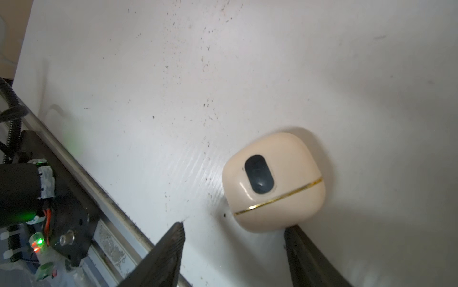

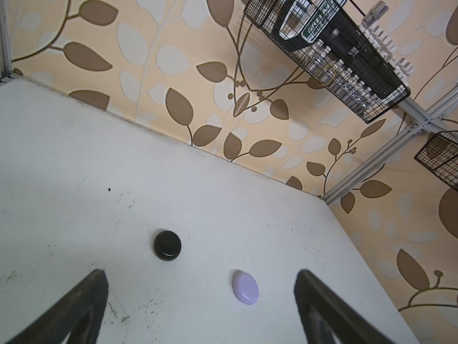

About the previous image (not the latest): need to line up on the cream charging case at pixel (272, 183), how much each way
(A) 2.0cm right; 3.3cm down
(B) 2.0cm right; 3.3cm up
B
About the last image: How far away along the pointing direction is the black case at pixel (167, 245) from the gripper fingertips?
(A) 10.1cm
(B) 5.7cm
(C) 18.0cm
C
